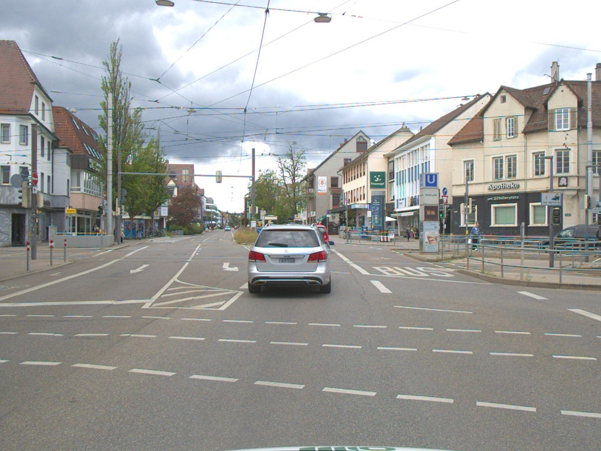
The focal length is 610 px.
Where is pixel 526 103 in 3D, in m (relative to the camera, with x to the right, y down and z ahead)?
(18.46, -9.48, 48.97)

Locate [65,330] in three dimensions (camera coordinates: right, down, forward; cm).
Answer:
(-340, 145, 891)

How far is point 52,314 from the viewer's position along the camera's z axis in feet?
34.6

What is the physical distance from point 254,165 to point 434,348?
46.8m

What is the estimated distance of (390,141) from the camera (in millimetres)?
77691

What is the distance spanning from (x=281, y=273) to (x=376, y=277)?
5.74 meters

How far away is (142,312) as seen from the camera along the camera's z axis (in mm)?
10663

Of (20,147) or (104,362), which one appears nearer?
(104,362)

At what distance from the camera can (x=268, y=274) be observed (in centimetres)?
1216

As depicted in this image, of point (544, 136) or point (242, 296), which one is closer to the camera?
point (242, 296)

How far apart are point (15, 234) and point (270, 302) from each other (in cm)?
4112

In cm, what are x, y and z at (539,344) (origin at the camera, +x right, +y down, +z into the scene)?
(313, 148, 786)

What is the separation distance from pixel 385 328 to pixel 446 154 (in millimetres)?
54162

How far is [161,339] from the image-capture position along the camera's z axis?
8033 mm

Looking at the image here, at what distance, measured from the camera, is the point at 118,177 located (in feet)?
189

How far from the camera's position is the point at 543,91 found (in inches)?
1974

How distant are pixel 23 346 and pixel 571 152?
4566cm

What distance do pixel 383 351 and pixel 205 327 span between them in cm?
287

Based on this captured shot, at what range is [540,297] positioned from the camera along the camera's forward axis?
1306cm

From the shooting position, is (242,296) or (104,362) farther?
(242,296)

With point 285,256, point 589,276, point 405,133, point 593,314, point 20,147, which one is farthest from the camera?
point 405,133

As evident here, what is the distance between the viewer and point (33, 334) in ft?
28.3

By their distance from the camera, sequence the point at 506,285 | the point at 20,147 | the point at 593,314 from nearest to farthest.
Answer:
the point at 593,314
the point at 506,285
the point at 20,147
